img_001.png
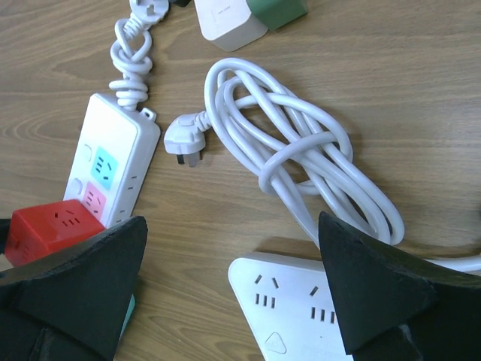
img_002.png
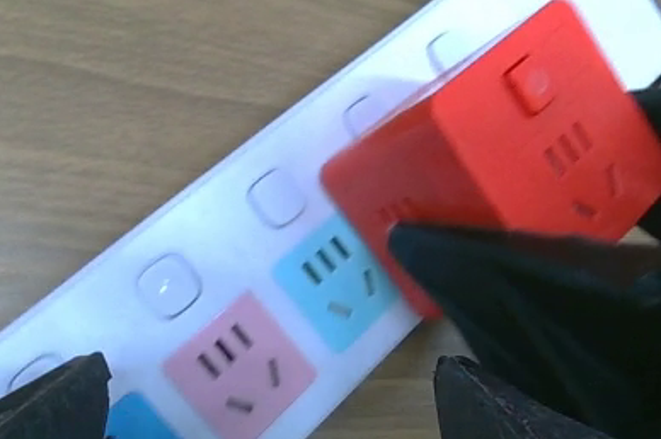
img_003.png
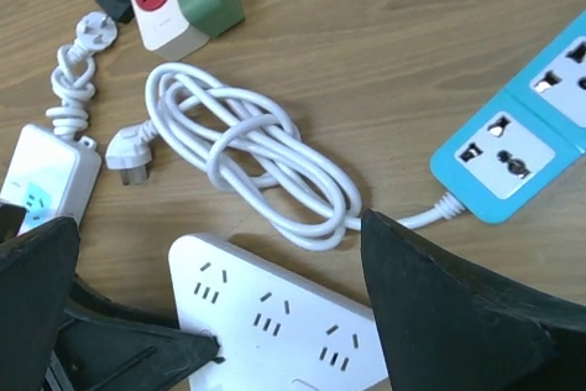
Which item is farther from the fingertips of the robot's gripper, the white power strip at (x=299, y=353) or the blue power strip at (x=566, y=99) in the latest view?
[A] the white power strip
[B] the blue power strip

[B]

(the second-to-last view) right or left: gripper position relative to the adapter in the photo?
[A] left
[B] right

[A]

